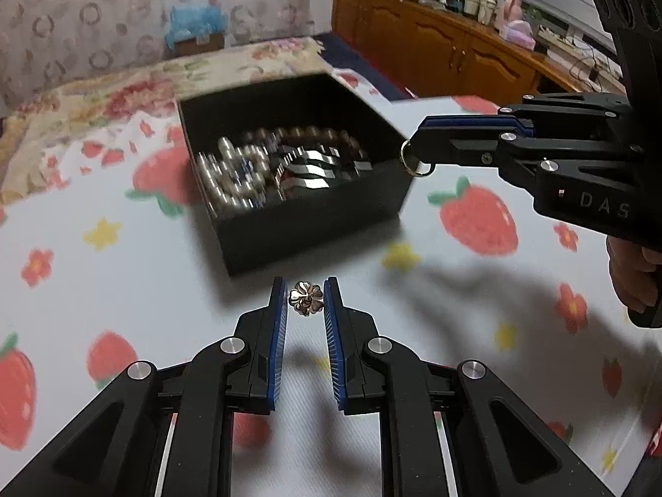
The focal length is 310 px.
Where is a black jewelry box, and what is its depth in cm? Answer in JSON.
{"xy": [252, 239], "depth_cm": 15.7}
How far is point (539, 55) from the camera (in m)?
0.96
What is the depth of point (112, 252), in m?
0.18
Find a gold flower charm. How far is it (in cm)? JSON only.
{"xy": [305, 297], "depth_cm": 12.6}
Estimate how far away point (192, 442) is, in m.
0.05
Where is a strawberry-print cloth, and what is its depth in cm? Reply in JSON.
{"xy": [481, 280], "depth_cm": 18.3}
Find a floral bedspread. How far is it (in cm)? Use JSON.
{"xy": [64, 114], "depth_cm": 79.0}
